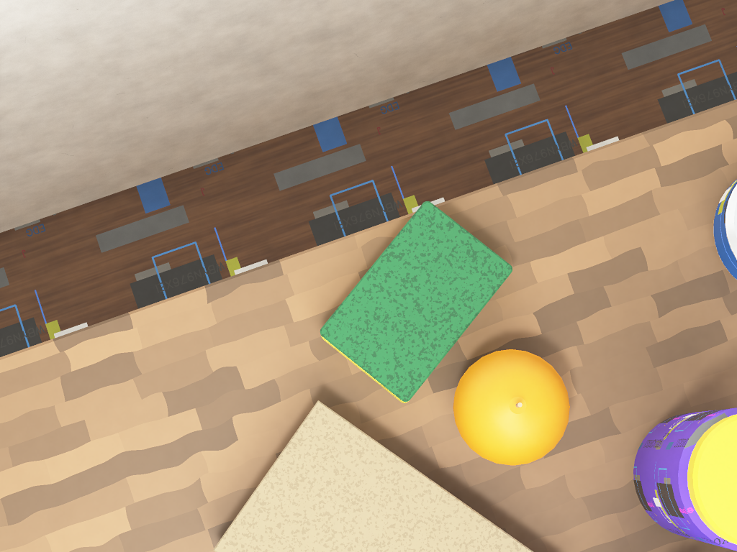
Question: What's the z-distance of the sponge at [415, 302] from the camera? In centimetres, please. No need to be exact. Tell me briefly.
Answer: The sponge at [415, 302] sits about 76cm away.

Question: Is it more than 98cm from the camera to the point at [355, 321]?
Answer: no

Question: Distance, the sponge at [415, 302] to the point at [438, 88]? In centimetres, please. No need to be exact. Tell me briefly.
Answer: Straight line: 105cm.

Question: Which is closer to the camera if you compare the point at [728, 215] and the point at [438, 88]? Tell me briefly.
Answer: It's the point at [728, 215].

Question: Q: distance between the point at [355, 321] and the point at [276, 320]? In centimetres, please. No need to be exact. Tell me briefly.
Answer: My estimate is 6cm.

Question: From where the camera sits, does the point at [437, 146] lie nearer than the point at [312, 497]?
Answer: no

